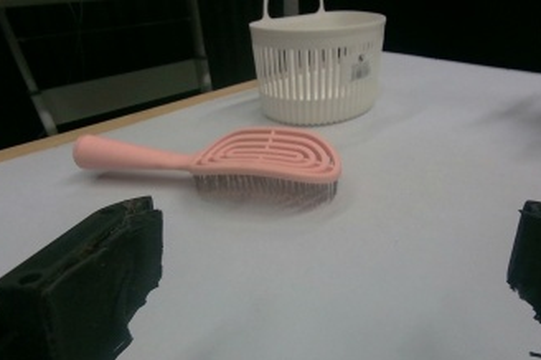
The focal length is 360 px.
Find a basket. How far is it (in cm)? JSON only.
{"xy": [319, 48], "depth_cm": 35.4}
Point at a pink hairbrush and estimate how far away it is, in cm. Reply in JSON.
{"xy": [277, 162], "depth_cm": 26.3}
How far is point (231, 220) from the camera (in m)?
0.262
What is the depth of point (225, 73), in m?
1.977
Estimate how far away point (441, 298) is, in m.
0.196
